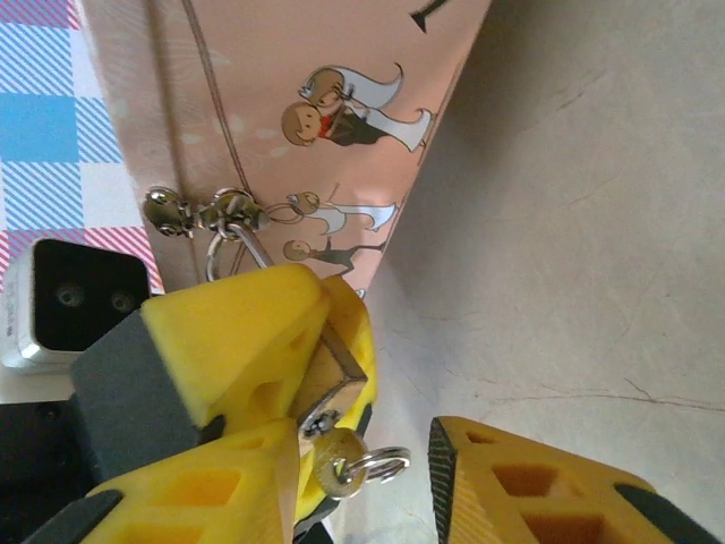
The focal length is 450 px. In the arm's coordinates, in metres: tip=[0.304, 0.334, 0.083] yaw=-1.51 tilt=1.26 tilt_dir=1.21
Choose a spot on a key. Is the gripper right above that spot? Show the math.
Key: at (343, 467)
Going straight down, the gripper lands at: (616, 400)
Error right in the image ≈ -0.017 m
Error up in the image ≈ -0.014 m
Image right, in the arm's axes = (cos(yaw), sin(yaw)) = (cos(-1.51), sin(-1.51)) = (0.061, -0.998)
Image up, in the arm's axes = (-sin(yaw), cos(yaw)) = (0.998, 0.061)
Move = error right × image right + error up × image up = -0.017 × (0.061, -0.998) + (-0.014) × (0.998, 0.061) = (-0.015, 0.016) m
Goal = tip + move = (0.304, 0.334) + (-0.015, 0.016) = (0.289, 0.350) m
Distance to move = √((-0.015)² + 0.016²) = 0.022 m
Lined up (within 0.02 m)? 0.022 ≥ 0.02, so no
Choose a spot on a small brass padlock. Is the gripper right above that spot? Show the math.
Small brass padlock: at (335, 370)
Going straight down, the gripper lands at: (616, 400)
Error right in the image ≈ -0.009 m
Error up in the image ≈ 0.013 m
Image right, in the arm's axes = (cos(yaw), sin(yaw)) = (cos(-1.51), sin(-1.51)) = (0.061, -0.998)
Image up, in the arm's axes = (-sin(yaw), cos(yaw)) = (0.998, 0.061)
Move = error right × image right + error up × image up = -0.009 × (0.061, -0.998) + 0.013 × (0.998, 0.061) = (0.012, 0.010) m
Goal = tip + move = (0.304, 0.334) + (0.012, 0.010) = (0.316, 0.344) m
Distance to move = √(0.012² + 0.010²) = 0.016 m
Lined up (within 0.02 m)? 0.016 < 0.02, so yes
